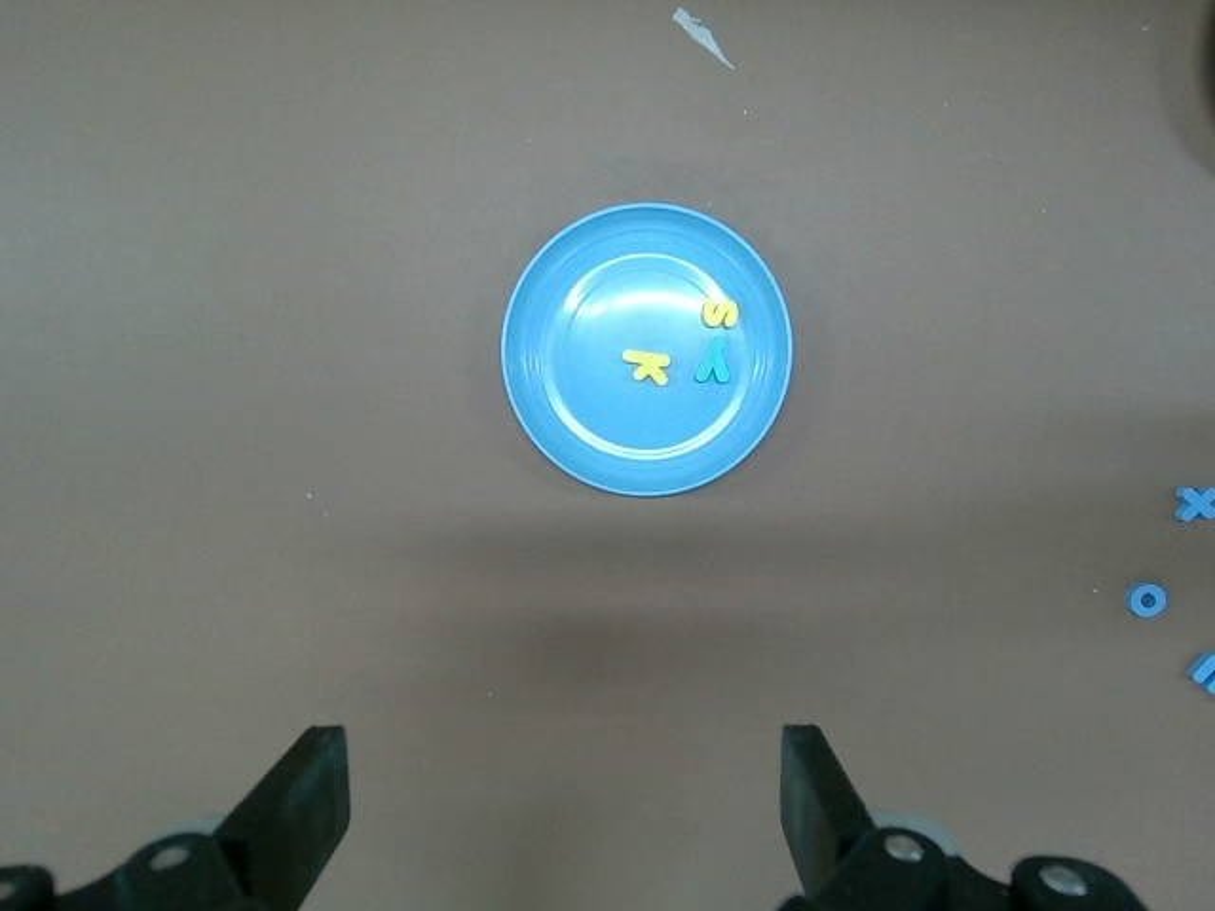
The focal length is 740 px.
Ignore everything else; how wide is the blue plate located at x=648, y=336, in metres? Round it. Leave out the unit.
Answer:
0.20
